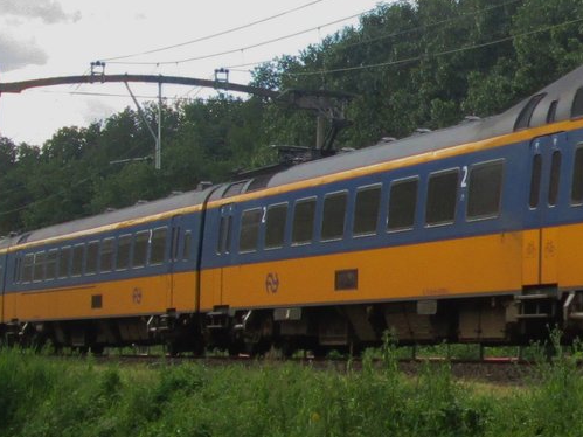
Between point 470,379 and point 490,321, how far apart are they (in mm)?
2736

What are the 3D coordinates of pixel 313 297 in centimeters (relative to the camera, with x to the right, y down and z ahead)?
(34, 120, 2213)

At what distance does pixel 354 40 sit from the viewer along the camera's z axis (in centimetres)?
5263

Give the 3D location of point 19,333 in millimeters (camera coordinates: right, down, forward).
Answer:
(-7279, 3090, 39244)

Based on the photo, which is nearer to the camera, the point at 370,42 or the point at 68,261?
the point at 68,261

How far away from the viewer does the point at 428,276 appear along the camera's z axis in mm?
18884

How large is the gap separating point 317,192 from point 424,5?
2730cm

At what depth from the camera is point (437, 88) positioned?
44.3 meters

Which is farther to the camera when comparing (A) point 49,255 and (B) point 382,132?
(B) point 382,132

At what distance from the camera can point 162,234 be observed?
2879 centimetres

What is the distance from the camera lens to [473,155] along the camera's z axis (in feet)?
59.3

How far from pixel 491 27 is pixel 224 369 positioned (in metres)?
28.8

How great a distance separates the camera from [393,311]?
20.6 metres

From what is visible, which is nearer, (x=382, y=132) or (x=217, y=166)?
(x=382, y=132)

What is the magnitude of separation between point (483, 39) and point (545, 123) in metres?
27.8

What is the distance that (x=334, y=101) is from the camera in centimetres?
2557

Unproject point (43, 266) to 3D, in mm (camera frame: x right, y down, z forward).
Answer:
(-6163, 1217, 36564)

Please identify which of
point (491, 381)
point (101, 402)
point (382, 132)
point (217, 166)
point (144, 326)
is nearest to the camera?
point (491, 381)

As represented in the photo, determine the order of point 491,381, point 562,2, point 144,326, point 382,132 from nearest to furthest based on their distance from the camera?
point 491,381, point 144,326, point 562,2, point 382,132

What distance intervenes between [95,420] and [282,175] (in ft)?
24.1

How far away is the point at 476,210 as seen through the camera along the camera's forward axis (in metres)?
17.8

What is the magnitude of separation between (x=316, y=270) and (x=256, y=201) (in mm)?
2960

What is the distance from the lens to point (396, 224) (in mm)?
19807
